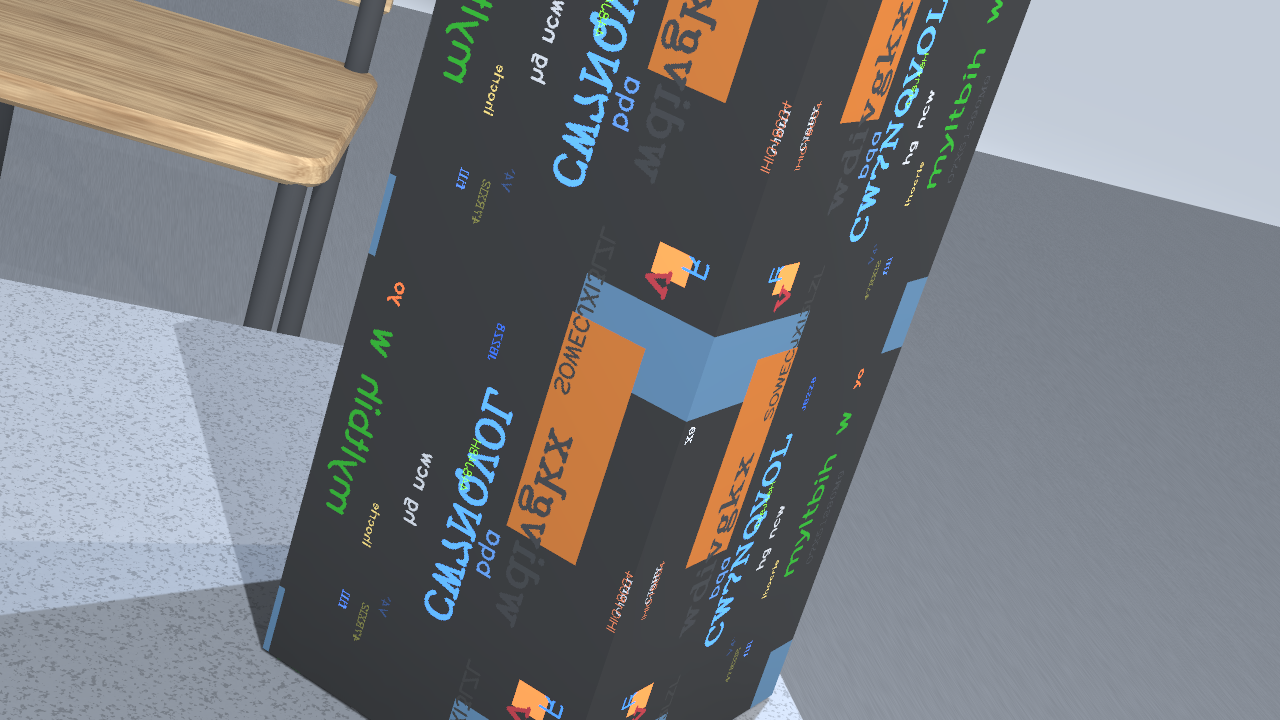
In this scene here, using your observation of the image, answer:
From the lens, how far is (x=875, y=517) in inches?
107.83

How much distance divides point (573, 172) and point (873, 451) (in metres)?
2.653

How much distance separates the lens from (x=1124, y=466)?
10.684ft

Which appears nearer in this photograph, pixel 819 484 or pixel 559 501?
pixel 559 501

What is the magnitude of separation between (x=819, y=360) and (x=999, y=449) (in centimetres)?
281.8

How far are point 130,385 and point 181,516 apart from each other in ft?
0.220

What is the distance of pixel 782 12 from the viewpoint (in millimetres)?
325

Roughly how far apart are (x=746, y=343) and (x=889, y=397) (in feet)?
9.501

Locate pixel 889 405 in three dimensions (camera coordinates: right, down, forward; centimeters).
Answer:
(39.9, 7.3, 318.7)

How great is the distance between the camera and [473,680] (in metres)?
0.380

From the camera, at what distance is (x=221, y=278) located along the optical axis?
9.286 ft

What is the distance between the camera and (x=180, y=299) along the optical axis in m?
2.714

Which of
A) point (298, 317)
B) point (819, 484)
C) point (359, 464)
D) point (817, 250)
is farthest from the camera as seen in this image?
point (298, 317)

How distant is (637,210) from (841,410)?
0.085 meters

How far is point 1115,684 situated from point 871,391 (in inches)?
85.05

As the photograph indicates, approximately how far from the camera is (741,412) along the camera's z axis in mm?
365

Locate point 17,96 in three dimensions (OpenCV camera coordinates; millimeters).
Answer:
(-587, -249, 1878)

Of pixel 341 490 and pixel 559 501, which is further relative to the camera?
pixel 341 490

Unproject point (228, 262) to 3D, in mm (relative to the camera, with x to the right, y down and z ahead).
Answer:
(-599, -142, 2896)

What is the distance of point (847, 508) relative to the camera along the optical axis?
8.985ft

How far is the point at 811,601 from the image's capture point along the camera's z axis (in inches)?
95.74

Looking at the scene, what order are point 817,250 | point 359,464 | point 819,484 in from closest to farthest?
point 817,250 < point 359,464 < point 819,484
